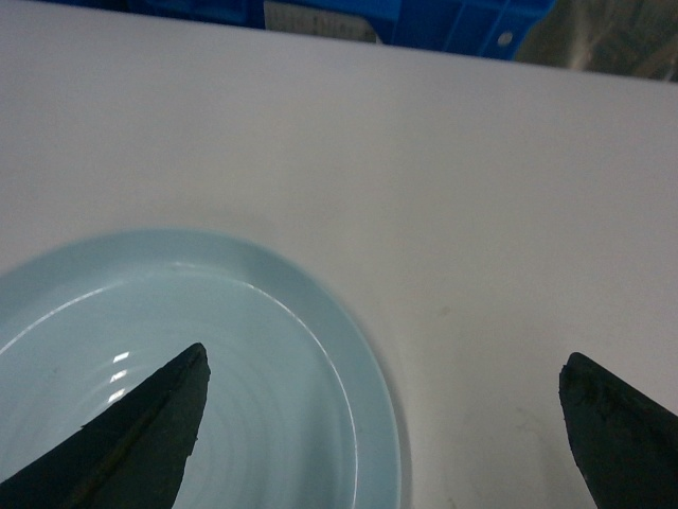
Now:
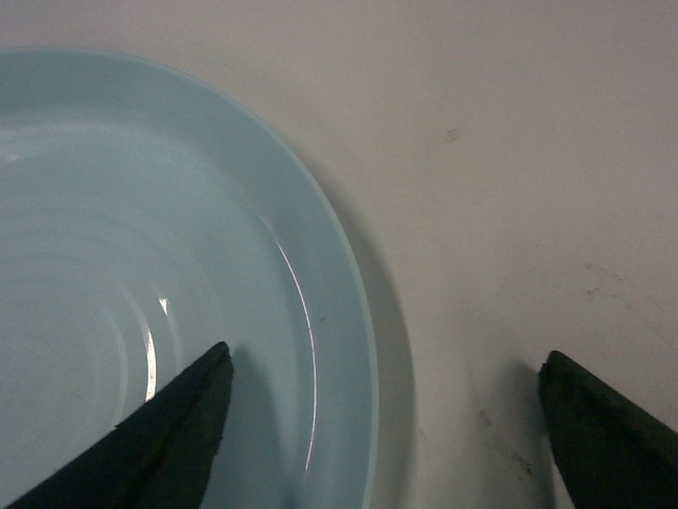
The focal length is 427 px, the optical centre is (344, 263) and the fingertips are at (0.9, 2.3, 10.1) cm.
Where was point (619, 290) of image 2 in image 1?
[536, 427]
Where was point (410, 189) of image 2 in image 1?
[418, 347]
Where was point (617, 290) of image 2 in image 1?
[534, 427]
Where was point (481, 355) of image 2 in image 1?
[453, 463]
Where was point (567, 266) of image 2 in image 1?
[507, 408]
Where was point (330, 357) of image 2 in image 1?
[365, 454]
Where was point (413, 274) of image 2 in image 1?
[416, 404]
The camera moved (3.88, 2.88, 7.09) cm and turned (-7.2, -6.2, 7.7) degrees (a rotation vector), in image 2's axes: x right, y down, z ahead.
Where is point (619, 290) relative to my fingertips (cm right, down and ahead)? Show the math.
Same point in image 1: (536, 427)
Lens distortion: small
Corrected for the turn = (536, 427) rotated by (7.2, 6.2, -7.7) degrees = (604, 345)
Parallax in y = 345 - 290 = 55 px
Pixels from centre = 345 - 263 = 82 px
Depth = (focal length · move down - pixels from centre · move ahead) / parallax = (427 · 2.88 - 82 · 7.09) / 55 = (1229.76 - 581.38) / 55 = 648.38 / 55 = 11.8 cm
Right of the camera = (x - centre x) · depth / focal length = (619 - 344) · 11.8 / 427 = 7.6 cm
Down from the camera = (y - centre y) · depth / focal length = (290 - 263) · 11.8 / 427 = 0.7 cm
Offset = (right, down, depth) - fingertips = (7.6, 0.7, 11.8) - (0.9, 2.3, 10.1) = (6.7, -1.6, 1.7) cm
Between the fingers? no
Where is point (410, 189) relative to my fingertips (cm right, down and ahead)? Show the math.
Same point in image 1: (418, 347)
Lens distortion: small
Corrected for the turn = (418, 347) rotated by (7.2, 6.2, -7.7) degrees = (472, 280)
Parallax in y = 280 - 189 = 91 px
Pixels from centre = 280 - 263 = 17 px
Depth = (focal length · move down - pixels from centre · move ahead) / parallax = (427 · 2.88 - 17 · 7.09) / 91 = (1229.76 - 120.53) / 91 = 1109.23 / 91 = 12.2 cm
Right of the camera = (x - centre x) · depth / focal length = (410 - 344) · 12.2 / 427 = 1.9 cm
Down from the camera = (y - centre y) · depth / focal length = (189 - 263) · 12.2 / 427 = -2.1 cm
Offset = (right, down, depth) - fingertips = (1.9, -2.1, 12.2) - (0.9, 2.3, 10.1) = (1.0, -4.4, 2.1) cm
Between the fingers? no
